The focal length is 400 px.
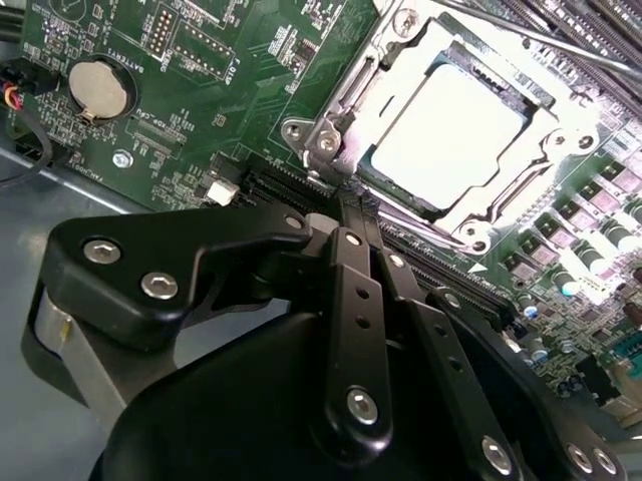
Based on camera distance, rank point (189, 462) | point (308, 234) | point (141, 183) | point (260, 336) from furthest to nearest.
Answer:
point (141, 183)
point (308, 234)
point (260, 336)
point (189, 462)

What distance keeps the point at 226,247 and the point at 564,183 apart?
138 mm

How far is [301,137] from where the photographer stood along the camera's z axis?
150mm

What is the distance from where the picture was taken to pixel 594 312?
0.192 m

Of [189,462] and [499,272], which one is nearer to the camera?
[189,462]

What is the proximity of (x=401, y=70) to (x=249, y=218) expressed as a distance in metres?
0.072

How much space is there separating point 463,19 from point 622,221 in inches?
4.31

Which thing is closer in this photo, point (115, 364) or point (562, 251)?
point (115, 364)

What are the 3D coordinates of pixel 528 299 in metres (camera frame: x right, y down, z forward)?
(0.098, 0.029, 0.186)

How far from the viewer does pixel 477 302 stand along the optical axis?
0.189 m

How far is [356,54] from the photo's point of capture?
0.437 ft

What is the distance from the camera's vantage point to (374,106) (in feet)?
0.449

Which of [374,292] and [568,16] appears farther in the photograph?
[568,16]

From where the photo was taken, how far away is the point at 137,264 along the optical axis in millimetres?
73

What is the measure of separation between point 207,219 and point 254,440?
0.175 feet

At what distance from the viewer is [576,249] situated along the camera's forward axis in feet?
0.567

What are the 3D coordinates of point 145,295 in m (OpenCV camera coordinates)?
(-0.030, 0.010, 0.068)

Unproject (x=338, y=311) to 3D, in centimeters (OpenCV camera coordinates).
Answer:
(0.4, 1.5, 8.2)

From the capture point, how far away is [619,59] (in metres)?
0.131

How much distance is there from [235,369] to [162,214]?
4.1 centimetres

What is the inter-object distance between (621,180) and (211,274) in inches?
6.00

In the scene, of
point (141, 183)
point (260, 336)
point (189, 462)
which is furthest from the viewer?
point (141, 183)

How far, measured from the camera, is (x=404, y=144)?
0.468 ft
